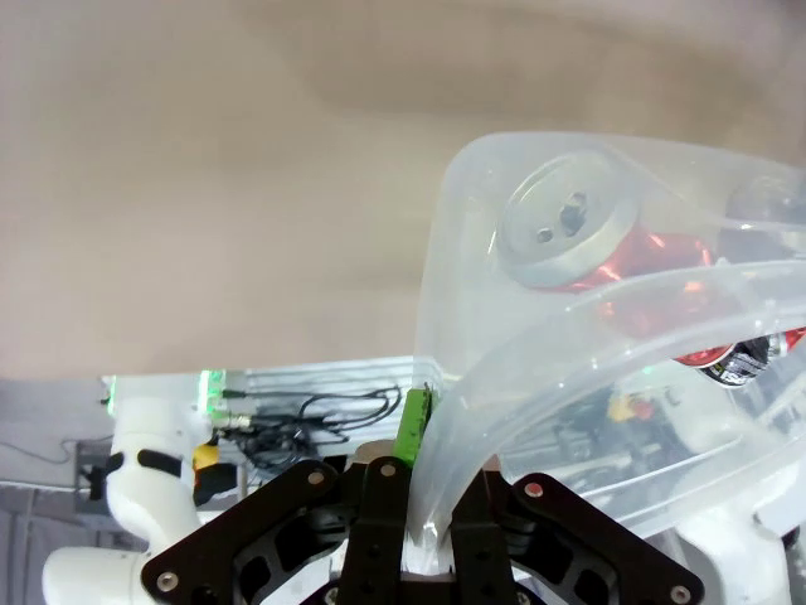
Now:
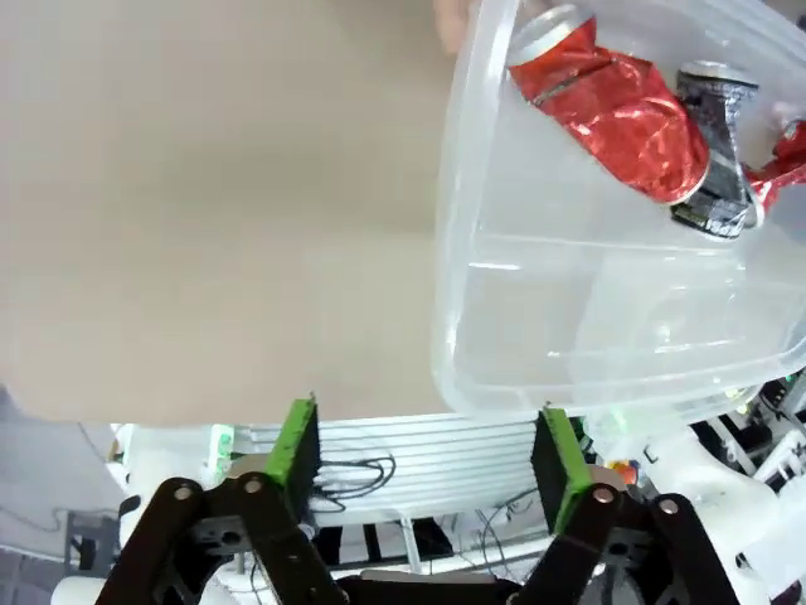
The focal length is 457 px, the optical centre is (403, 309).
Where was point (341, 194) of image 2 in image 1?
[328, 99]
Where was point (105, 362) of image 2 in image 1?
[68, 315]
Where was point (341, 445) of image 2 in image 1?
[343, 376]
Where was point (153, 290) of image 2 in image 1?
[107, 232]
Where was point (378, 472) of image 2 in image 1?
[383, 401]
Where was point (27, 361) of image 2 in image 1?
out of view
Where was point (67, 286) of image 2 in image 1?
[14, 238]
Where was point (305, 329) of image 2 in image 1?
[291, 265]
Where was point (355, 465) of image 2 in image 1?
[361, 397]
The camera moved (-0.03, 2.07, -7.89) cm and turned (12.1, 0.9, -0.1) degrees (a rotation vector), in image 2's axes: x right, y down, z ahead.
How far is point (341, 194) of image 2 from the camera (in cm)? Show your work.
Match in image 1: (328, 99)
Lens distortion: too large to triangulate
Estimated depth ≈ 36.0 cm
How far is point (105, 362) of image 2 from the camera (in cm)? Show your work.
Match in image 1: (68, 315)
Lens distortion: too large to triangulate
Estimated depth ≈ 40.5 cm
